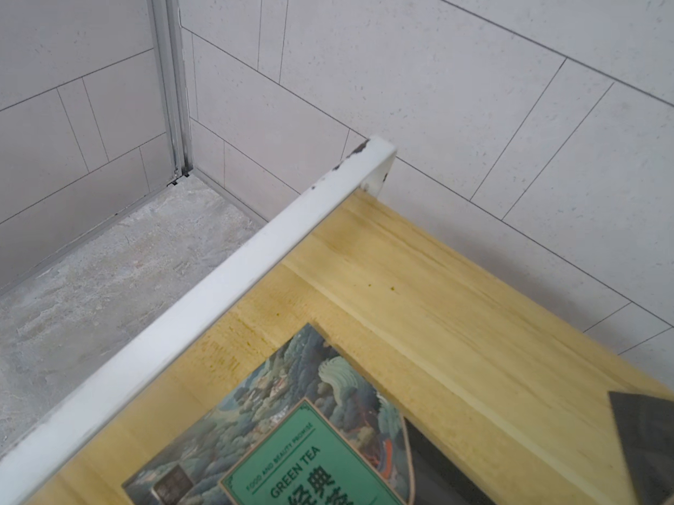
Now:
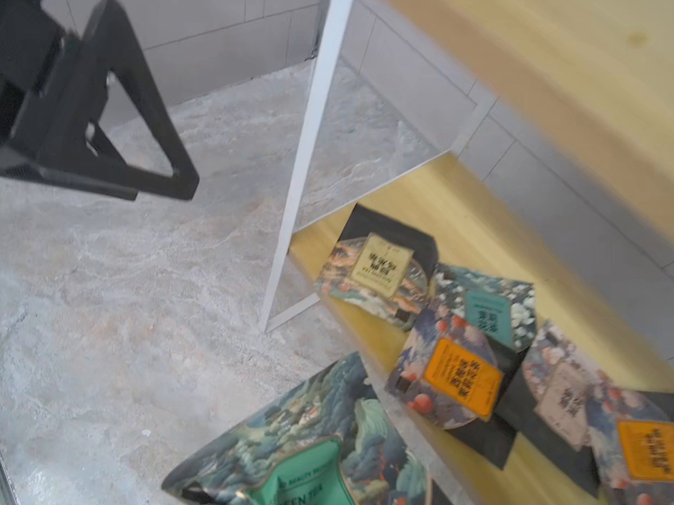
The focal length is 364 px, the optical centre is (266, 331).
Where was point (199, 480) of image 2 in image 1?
moved
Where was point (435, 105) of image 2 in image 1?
hidden
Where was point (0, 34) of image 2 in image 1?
out of view
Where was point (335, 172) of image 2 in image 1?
hidden
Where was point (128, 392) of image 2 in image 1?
out of view
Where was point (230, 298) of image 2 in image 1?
out of view
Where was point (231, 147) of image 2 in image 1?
[96, 318]
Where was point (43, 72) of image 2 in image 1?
moved
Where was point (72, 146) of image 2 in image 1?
moved
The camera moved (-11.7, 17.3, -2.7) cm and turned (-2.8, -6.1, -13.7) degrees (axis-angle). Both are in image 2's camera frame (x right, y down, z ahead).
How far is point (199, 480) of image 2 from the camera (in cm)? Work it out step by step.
Match in image 1: it moved, so can't triangulate
Depth ≈ 10.8 cm
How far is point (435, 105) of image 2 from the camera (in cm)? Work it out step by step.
Match in image 1: hidden, so can't triangulate
Depth ≈ 58.8 cm
